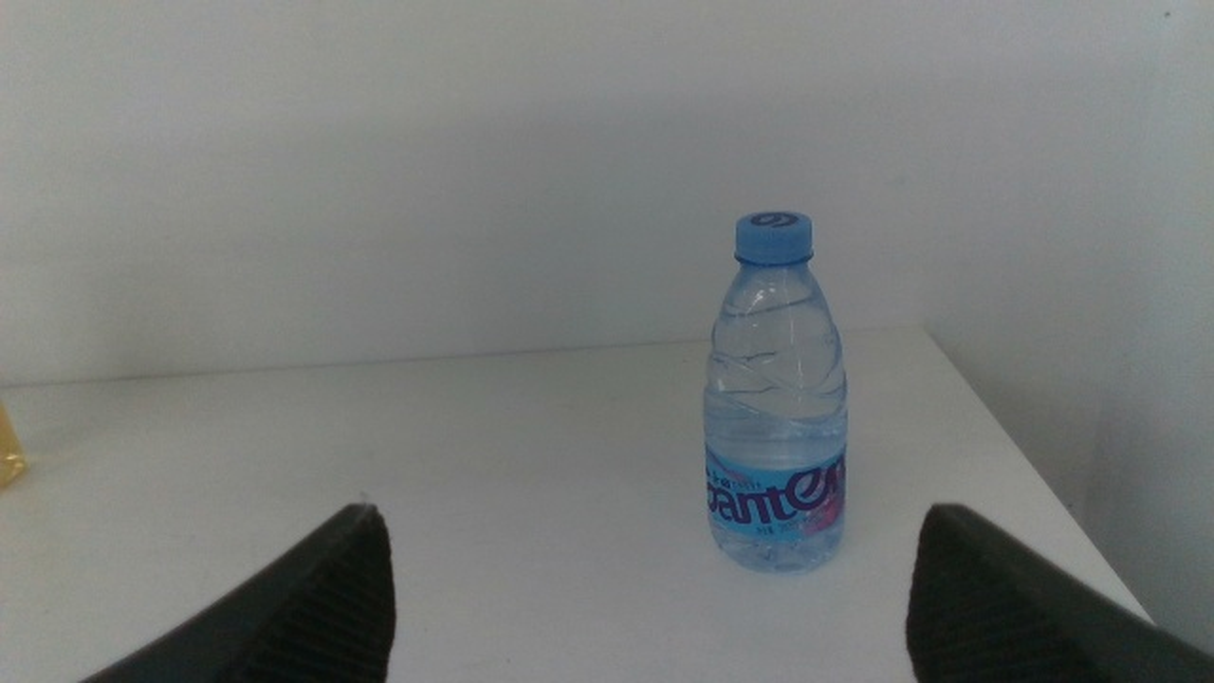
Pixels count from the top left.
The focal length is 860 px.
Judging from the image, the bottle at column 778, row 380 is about 16.8 centimetres long.
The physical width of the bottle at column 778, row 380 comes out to 6.2 centimetres.
